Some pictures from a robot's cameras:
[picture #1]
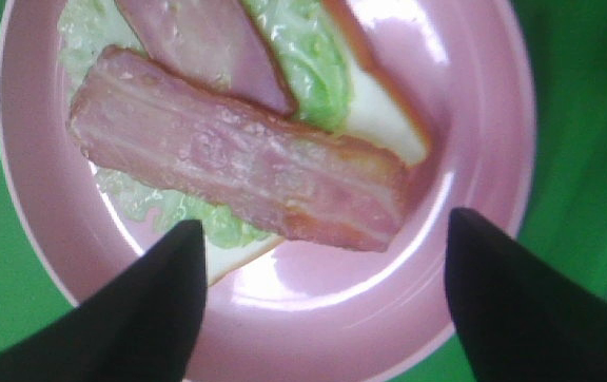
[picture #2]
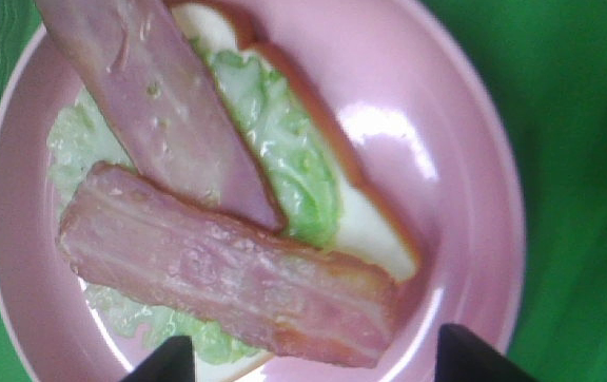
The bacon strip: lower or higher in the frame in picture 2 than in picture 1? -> lower
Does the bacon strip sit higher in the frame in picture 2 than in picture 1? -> no
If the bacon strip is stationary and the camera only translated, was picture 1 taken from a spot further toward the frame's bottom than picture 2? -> yes
